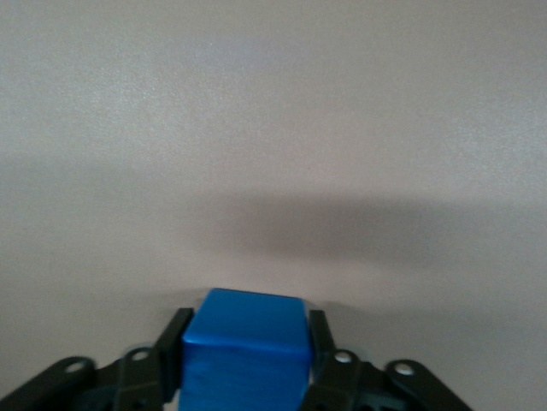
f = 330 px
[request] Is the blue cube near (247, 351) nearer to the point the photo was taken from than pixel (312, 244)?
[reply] yes
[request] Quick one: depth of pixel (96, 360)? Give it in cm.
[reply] 17.7
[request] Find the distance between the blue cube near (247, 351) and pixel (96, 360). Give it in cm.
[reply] 10.4
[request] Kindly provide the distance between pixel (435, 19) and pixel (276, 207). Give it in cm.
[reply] 11.6
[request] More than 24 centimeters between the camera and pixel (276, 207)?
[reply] no
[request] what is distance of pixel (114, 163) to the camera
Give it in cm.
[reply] 16.3
